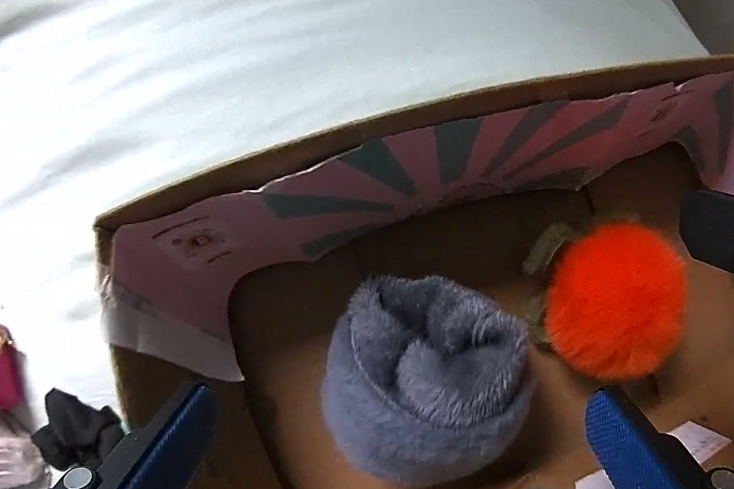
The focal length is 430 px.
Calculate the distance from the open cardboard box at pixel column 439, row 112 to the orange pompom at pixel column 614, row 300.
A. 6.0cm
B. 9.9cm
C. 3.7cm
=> B
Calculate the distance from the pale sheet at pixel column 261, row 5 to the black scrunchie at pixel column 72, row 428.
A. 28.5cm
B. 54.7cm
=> A
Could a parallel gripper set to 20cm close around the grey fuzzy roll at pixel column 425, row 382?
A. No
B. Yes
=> B
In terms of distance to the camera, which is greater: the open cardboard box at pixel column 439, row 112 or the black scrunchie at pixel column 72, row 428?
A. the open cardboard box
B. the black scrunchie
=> B
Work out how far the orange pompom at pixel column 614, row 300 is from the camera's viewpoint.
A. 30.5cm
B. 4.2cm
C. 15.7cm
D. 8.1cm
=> C
